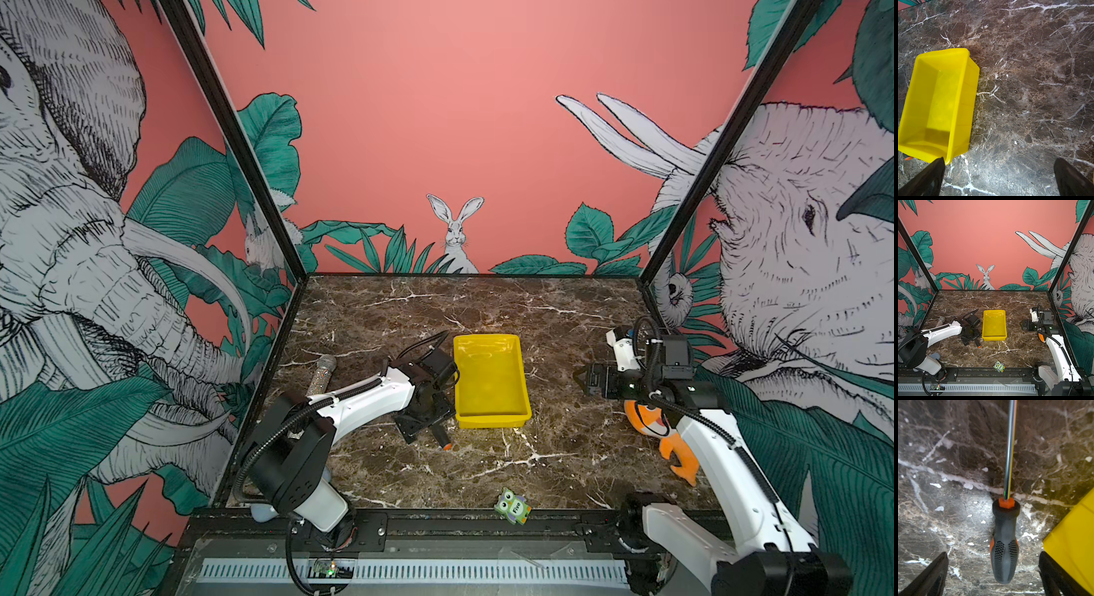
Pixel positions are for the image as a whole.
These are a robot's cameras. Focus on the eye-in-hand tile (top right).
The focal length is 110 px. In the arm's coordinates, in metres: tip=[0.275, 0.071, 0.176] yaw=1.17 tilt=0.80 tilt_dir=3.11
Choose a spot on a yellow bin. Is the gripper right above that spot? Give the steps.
Yellow bin: pixel (961, 101)
Going straight down, the gripper lands at: (1022, 145)
Gap right in the picture ~ -0.113 m
Gap up in the picture ~ 0.086 m
Picture right, in the arm's axes = (cos(yaw), sin(yaw)) = (cos(1.17), sin(1.17)) = (0.390, 0.921)
Picture up, in the arm's axes = (-sin(yaw), cos(yaw)) = (-0.921, 0.390)
Move = gap right * picture right + gap up * picture up = -0.113 * (0.390, 0.921) + 0.086 * (-0.921, 0.390) = (-0.123, -0.071) m
New position = tip + move = (0.275, 0.071) + (-0.123, -0.071) = (0.152, 0.000) m
Length of the move = sqrt((-0.123)**2 + (-0.071)**2) = 0.142 m
Lined up (within 0.02 m)? 0.142 >= 0.02, so no
